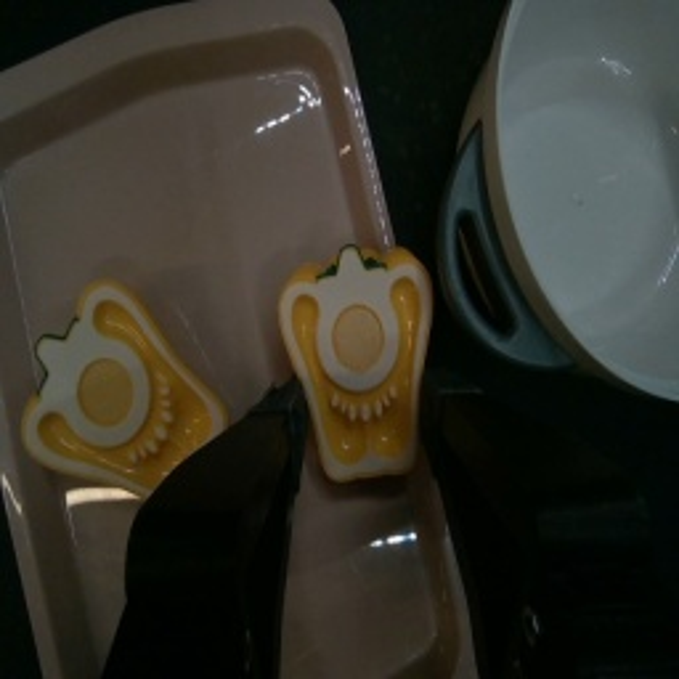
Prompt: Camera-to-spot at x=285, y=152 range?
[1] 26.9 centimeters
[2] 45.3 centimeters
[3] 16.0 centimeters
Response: [3]

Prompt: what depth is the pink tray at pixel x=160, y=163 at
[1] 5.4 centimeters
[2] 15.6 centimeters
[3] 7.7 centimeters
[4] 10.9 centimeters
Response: [2]

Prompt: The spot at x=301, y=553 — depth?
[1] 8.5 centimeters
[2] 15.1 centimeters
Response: [2]

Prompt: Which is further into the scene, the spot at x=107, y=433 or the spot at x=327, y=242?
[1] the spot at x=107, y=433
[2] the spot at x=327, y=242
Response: [2]

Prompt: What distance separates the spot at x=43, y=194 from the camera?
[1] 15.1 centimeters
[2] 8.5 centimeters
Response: [1]

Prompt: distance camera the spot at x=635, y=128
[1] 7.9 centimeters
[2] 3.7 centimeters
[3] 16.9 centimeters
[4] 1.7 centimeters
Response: [3]

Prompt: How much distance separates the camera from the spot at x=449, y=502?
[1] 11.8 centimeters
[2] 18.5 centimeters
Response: [1]

